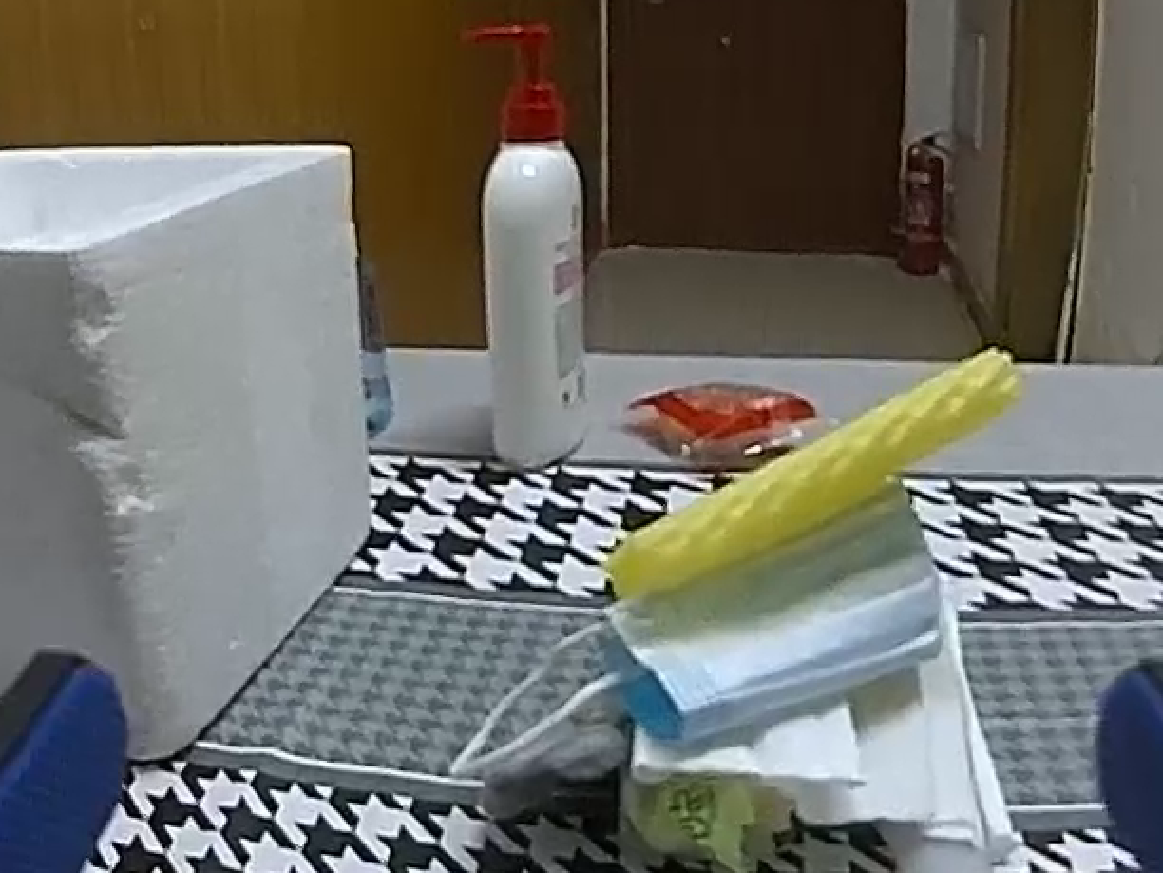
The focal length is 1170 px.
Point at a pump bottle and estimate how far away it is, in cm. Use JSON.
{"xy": [533, 291], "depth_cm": 51.6}
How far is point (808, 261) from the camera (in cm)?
403.7
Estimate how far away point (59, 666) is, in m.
0.10
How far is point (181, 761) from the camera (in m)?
0.32
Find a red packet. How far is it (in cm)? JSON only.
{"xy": [721, 419], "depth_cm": 54.0}
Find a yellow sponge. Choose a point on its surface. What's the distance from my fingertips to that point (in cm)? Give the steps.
Where the fingertips would meet: pixel (620, 647), depth ≈ 12.9 cm
Yellow sponge: pixel (827, 465), depth ≈ 28.5 cm
Forward = object depth - fingertip depth = 28.5 - 12.9 = 15.6 cm
Right of the fingertips ≈ 5.3 cm
Down from the fingertips ≈ -0.2 cm
Straight-line distance = sqrt(forward^2 + right^2 + down^2) = sqrt(15.6^2 + 5.3^2 + (-0.2)^2) = 16.5 cm
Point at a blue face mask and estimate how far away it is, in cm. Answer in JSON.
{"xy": [781, 668], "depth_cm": 27.3}
